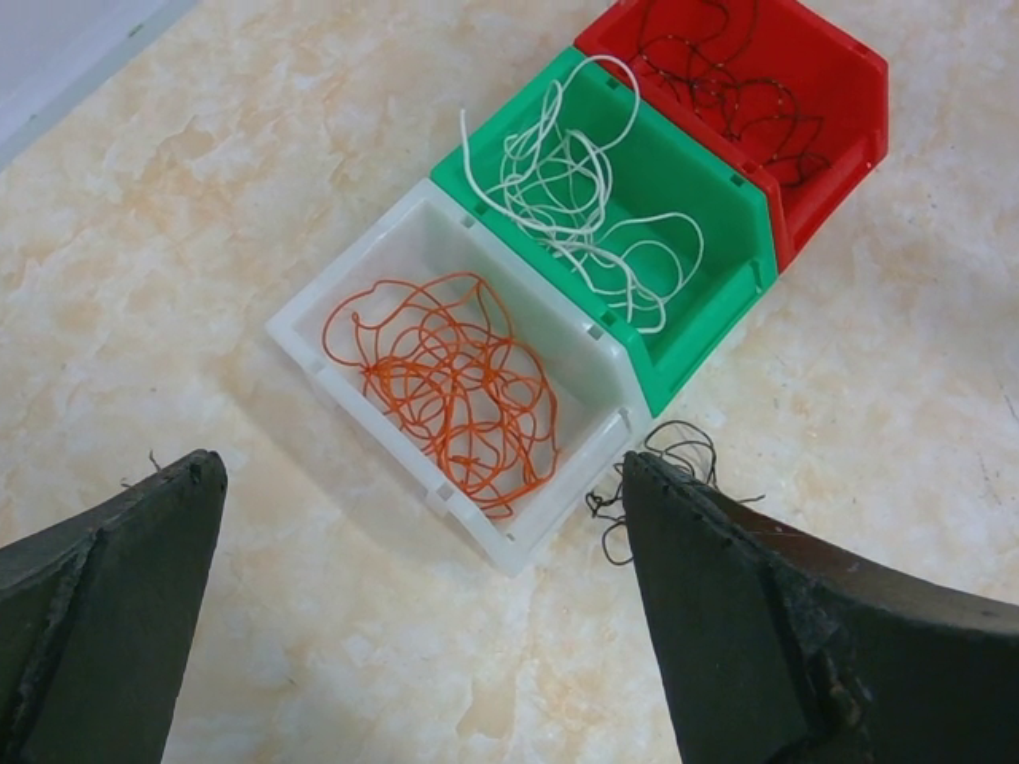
Sliding the green plastic bin @ column 674, row 179 straight sideways out of the frame, which way is the shorter trip, left or right?
right

Hit the red bin @ column 758, row 78 from its right side, as seen in the image: would it move toward the picture's middle?
yes

Left or right: which direction should I push the red bin @ column 758, row 78 to widen its gap from the photo's centre line?
right

